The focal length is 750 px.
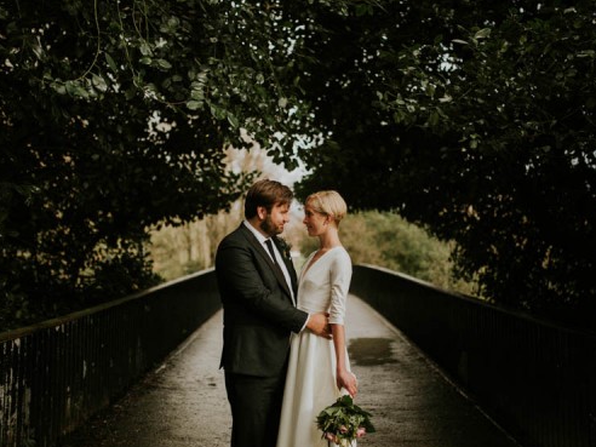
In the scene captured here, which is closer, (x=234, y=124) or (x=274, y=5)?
(x=234, y=124)

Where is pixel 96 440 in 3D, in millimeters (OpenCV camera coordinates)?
(-1825, 1962, 6774)

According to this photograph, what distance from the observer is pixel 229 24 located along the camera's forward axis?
260 inches

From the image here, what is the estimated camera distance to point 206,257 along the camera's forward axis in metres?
36.0

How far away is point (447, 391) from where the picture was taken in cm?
904

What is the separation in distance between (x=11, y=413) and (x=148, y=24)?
3199 millimetres

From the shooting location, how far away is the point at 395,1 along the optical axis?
8744 millimetres

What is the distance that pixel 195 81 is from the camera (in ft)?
19.4

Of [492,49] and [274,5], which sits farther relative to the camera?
[274,5]

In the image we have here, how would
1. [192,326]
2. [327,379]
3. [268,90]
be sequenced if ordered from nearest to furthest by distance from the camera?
[327,379] → [268,90] → [192,326]

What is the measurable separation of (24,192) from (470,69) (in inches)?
154

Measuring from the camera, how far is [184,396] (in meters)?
8.90

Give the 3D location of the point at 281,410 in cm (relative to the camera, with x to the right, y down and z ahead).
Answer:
(-10, 110, 441)

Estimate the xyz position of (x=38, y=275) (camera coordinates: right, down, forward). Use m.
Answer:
(-4.04, 0.81, 11.64)

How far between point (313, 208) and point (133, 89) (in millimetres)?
2285

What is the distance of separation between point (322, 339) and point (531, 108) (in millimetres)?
3439

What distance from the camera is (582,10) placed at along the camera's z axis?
5.56 metres

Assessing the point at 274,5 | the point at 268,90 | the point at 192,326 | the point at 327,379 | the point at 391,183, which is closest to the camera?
the point at 327,379

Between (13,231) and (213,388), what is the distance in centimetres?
338

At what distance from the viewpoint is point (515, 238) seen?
455 inches

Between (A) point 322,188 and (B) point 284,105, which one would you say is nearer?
(B) point 284,105

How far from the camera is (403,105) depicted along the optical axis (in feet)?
21.8

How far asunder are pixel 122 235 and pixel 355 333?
17.5 feet
